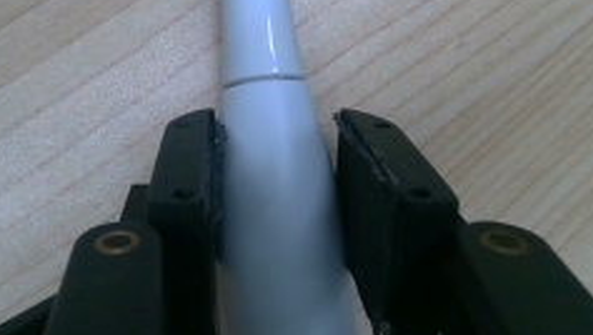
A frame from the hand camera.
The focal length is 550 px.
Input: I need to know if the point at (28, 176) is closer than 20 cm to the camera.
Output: Yes.
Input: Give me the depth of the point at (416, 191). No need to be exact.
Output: Roughly 8 cm.
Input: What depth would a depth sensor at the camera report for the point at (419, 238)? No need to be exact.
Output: Roughly 8 cm.
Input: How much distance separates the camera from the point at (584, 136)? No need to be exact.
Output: Roughly 13 cm.
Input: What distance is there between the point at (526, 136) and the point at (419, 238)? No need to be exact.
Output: Roughly 6 cm.
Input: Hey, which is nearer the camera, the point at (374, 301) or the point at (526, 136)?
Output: The point at (374, 301).
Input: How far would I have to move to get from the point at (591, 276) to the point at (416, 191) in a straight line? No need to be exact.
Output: Roughly 7 cm.
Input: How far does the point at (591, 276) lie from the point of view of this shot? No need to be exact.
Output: Roughly 13 cm.
